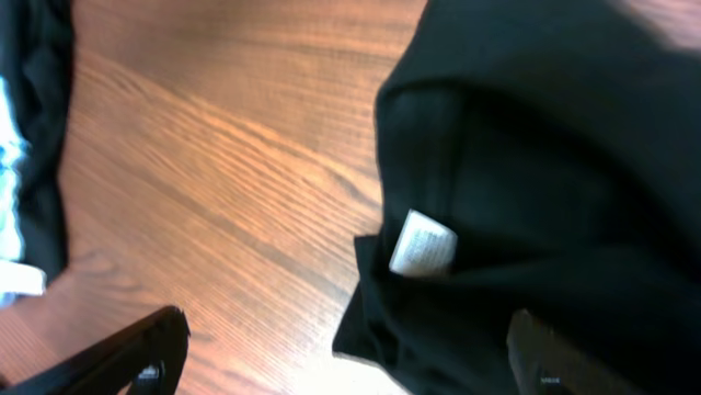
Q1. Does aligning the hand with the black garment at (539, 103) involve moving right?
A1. Yep.

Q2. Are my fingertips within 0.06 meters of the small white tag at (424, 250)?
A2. Nope.

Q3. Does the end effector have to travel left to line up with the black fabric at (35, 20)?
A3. Yep.

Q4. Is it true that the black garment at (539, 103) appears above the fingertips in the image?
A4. Yep.

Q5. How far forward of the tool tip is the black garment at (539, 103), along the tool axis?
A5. About 115 millimeters.

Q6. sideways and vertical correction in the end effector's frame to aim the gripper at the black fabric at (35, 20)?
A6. Left by 269 millimeters, up by 82 millimeters.

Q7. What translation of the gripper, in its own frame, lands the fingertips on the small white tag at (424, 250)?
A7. Right by 42 millimeters, down by 38 millimeters, forward by 94 millimeters.

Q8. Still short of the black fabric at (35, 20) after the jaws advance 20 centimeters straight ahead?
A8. Yep.

